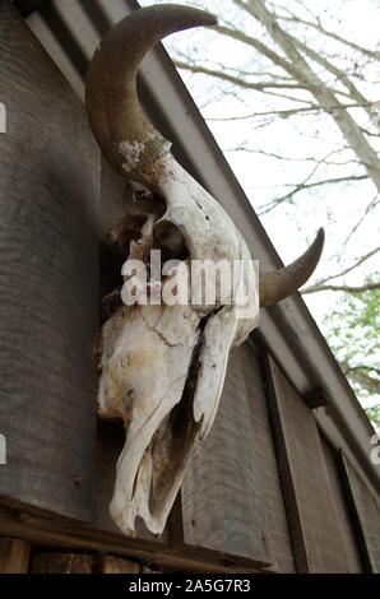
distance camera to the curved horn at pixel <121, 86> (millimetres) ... 1022
